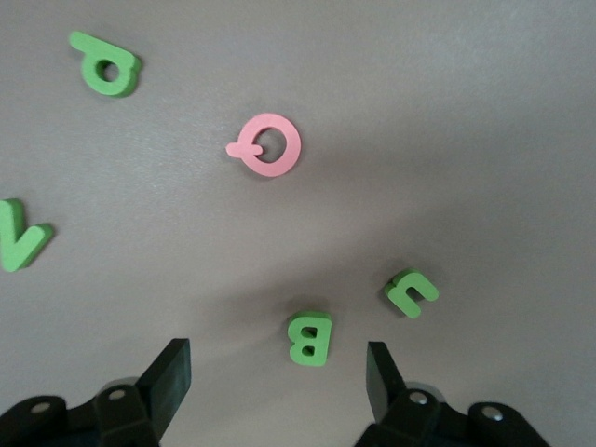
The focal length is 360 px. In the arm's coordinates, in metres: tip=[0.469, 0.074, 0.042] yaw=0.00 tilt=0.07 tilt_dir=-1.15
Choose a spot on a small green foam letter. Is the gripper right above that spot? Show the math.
Small green foam letter: pixel (309, 330)
Spot straight below the gripper: (281, 318)
Error right in the picture: about 0.017 m
Error up in the picture: about -0.008 m
Picture right, in the arm's axes = (cos(yaw), sin(yaw)) = (cos(0.00), sin(0.00)) = (1.000, 0.000)
Picture up, in the arm's axes = (-sin(yaw), cos(yaw)) = (0.000, 1.000)
Move = error right * picture right + error up * picture up = 0.017 * (1.000, 0.000) + (-0.008) * (0.000, 1.000) = (0.017, -0.008) m
Goal = tip + move = (0.469, 0.074) + (0.017, -0.008) = (0.486, 0.066) m
Distance to move = sqrt(0.017^2 + (-0.008)^2) = 0.019 m
Lined up (within 0.02 m)? 0.019 < 0.02, so yes
